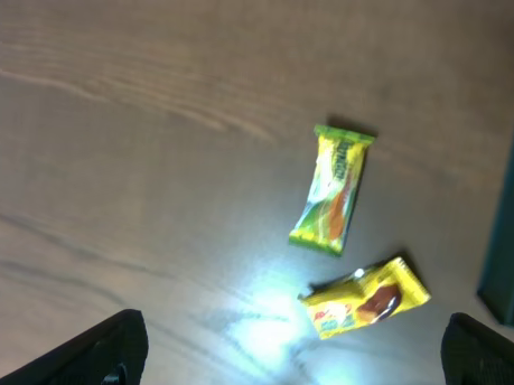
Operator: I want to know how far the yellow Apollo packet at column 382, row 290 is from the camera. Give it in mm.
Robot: It's roughly 341 mm from the lens.
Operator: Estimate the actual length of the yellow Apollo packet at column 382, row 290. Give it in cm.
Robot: Looks like 10.7 cm.
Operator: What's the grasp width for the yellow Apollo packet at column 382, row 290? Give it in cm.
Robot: It measures about 5.2 cm.
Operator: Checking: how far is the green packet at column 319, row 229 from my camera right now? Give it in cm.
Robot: It's about 35.5 cm away.
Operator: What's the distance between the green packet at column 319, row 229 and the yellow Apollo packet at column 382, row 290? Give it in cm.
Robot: Somewhere around 8.2 cm.
